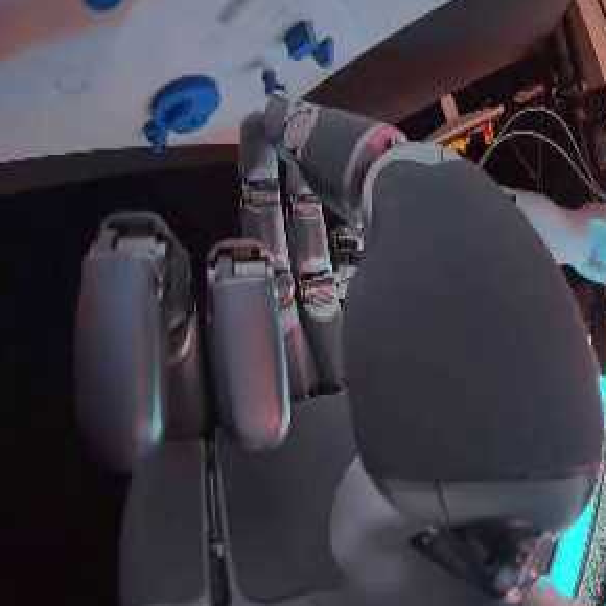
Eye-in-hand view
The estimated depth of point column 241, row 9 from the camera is 14.2 cm.
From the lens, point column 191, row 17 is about 13.5 cm away.
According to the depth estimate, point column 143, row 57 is 14.7 cm from the camera.
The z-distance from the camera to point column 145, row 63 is 15.4 cm.
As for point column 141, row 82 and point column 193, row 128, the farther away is point column 193, row 128.
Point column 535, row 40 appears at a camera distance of 31.9 cm.
